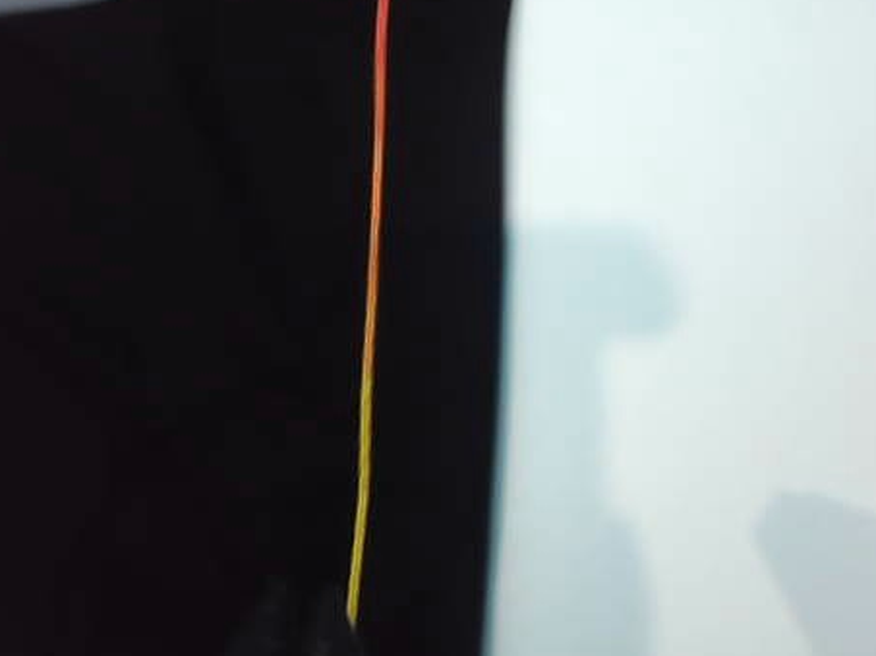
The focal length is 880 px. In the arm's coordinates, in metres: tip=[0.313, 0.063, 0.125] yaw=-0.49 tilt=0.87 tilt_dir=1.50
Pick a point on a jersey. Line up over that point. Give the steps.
Jersey: pixel (109, 298)
Going straight down, the gripper lands at: (557, 556)
Gap right in the picture ~ -0.124 m
Gap up in the picture ~ 0.061 m
Picture right, in the arm's axes = (cos(yaw), sin(yaw)) = (cos(-0.49), sin(-0.49)) = (0.882, -0.471)
Picture up, in the arm's axes = (-sin(yaw), cos(yaw)) = (0.471, 0.882)
Move = gap right * picture right + gap up * picture up = -0.124 * (0.882, -0.471) + 0.061 * (0.471, 0.882) = (-0.081, 0.112) m
Goal = tip + move = (0.313, 0.063) + (-0.081, 0.112) = (0.232, 0.175) m
Distance to move = sqrt((-0.081)**2 + 0.112**2) = 0.138 m
Lined up before moving (within 0.02 m)? 0.138 >= 0.02, so no
